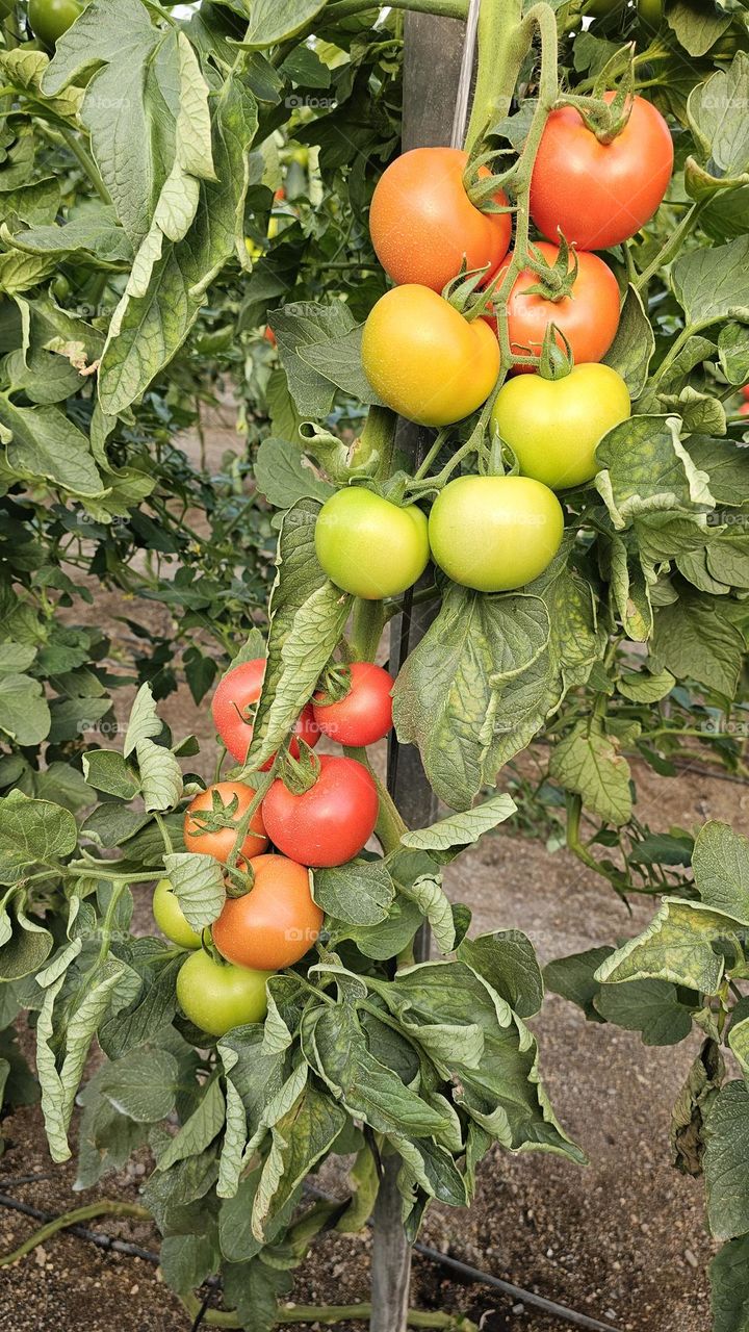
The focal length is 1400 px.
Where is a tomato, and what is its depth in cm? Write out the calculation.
Pixel: (600, 176)
Endpoints: (536, 225), (668, 127)
Size in the image = sqrt((668 - 536)^2 + (225 - 127)^2) = 164 px
True size: about 8.1 cm
Depth = focal length * true size / size in the image = 1400 * 8.1 / 164 = 69.1 cm
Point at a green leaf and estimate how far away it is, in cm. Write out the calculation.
Pixel: (294, 631)
Endpoints: (265, 761), (316, 505)
Size in the image = sqrt((316 - 265)^2 + (761 - 505)^2) = 261 px
True size: about 13.0 cm
Depth = focal length * true size / size in the image = 1400 * 13.0 / 261 = 69.7 cm
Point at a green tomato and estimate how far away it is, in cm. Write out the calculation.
Pixel: (560, 421)
Endpoints: (512, 447), (625, 384)
Size in the image = sqrt((625 - 512)^2 + (447 - 384)^2) = 129 px
True size: about 6.2 cm
Depth = focal length * true size / size in the image = 1400 * 6.2 / 129 = 67.3 cm
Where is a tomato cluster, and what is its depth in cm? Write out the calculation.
Pixel: (467, 343)
Endpoints: (394, 595), (607, 96)
Size in the image = sqrt((607 - 394)^2 + (595 - 96)^2) = 543 px
True size: about 26.4 cm
Depth = focal length * true size / size in the image = 1400 * 26.4 / 543 = 68.1 cm
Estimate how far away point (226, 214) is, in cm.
66.4
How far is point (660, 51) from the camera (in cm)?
80.6
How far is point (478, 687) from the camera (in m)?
0.706
